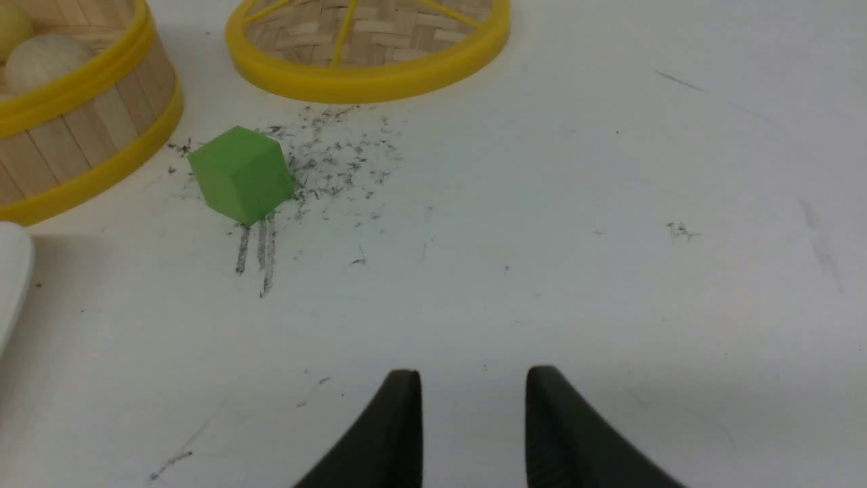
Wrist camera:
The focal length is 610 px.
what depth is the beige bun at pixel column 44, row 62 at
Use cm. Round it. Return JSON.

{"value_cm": 35}

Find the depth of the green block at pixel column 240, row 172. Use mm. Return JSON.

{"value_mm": 306}

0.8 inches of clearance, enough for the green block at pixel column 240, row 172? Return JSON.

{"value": false}

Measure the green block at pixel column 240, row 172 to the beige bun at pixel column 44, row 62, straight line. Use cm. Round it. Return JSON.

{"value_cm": 16}

